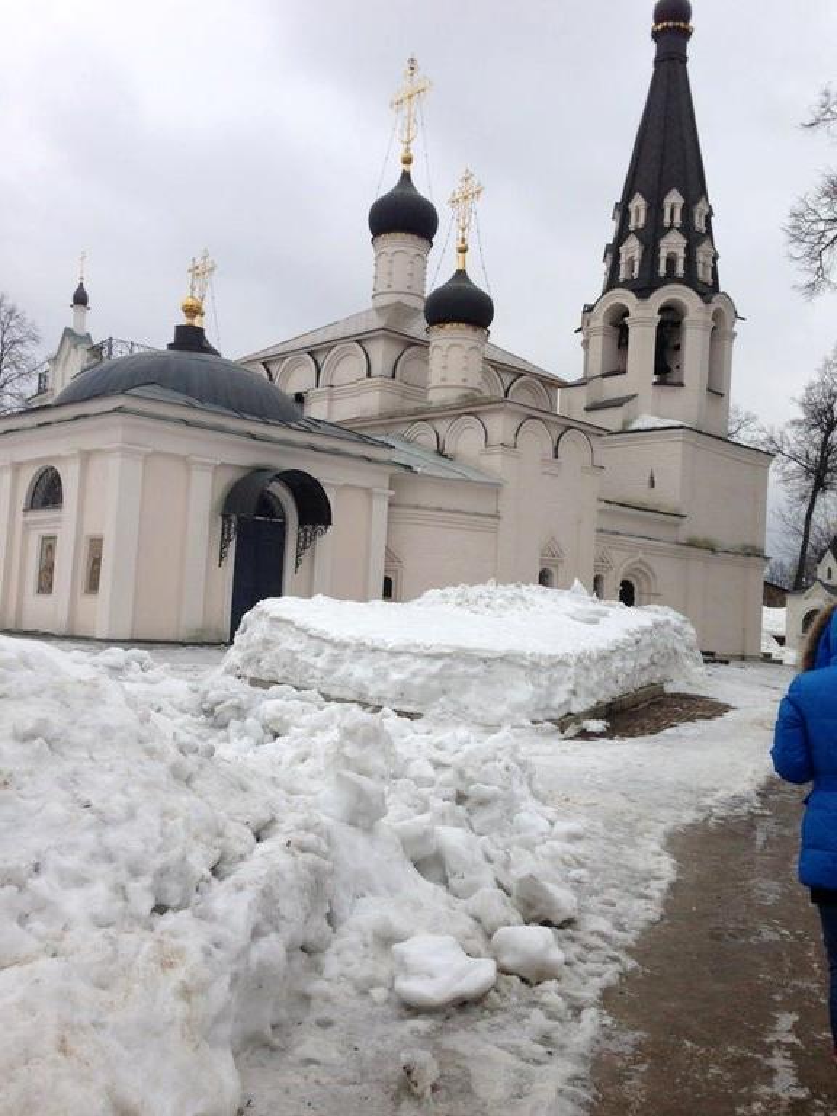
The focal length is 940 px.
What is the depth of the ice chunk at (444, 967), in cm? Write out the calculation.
Edges: (392, 972), (498, 973)
Physical size ≈ 34.6 cm
Size in the image = √((498 - 392)² + (973 - 972)²) = 106 px
Distance = focal length × physical size / size in the image = 940 × 34.6 / 106 = 306.8 cm
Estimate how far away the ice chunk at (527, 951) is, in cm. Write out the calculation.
Edges: (492, 954), (564, 954)
Physical size ≈ 25.7 cm
Size in the image = 564 - 492 = 72 px
Distance = focal length × physical size / size in the image = 940 × 25.7 / 72 = 335.5 cm
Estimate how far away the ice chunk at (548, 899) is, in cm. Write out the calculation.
Edges: (513, 900), (576, 900)
Physical size ≈ 25.7 cm
Size in the image = 576 - 513 = 63 px
Distance = focal length × physical size / size in the image = 940 × 25.7 / 63 = 383.5 cm
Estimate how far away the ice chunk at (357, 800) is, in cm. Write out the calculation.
Edges: (357, 773), (357, 828)
Physical size ≈ 22.8 cm
Size in the image = 828 - 773 = 55 px
Distance = focal length × physical size / size in the image = 940 × 22.8 / 55 = 389.7 cm
